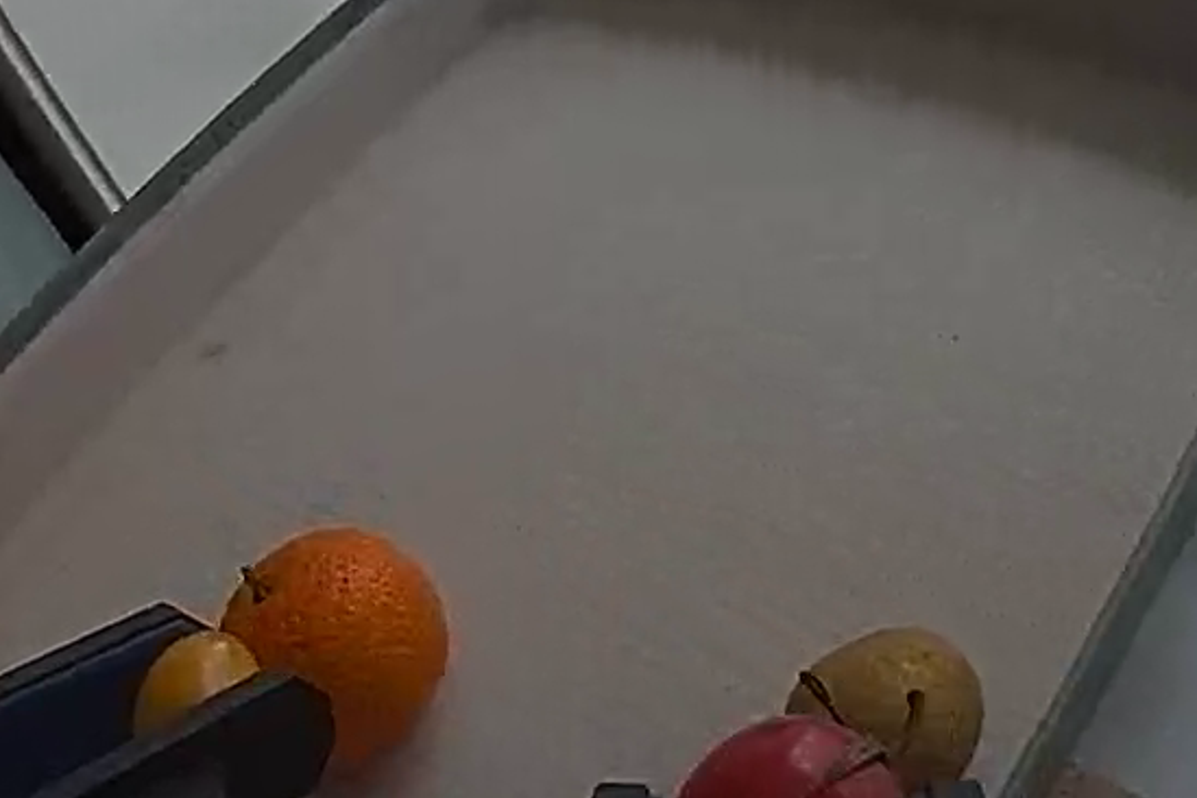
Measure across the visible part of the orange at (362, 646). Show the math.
Physical size ≈ 3.3 cm
Opposite edges: (280, 546), (419, 716)
Size in the image = √((419 − 280)² + (716 − 546)²) = 220 px
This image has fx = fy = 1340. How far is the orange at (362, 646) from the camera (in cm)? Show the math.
Distance from the camera = focal length × physical size / size in the image = 1340 × 3.3 / 220 = 20.1 cm
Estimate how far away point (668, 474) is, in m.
0.229
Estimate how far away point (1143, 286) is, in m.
0.234
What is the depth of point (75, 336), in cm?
24.5
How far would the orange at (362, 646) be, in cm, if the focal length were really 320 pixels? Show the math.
Distance from the camera = focal length × physical size / size in the image = 320 × 3.3 / 220 = 4.8 cm
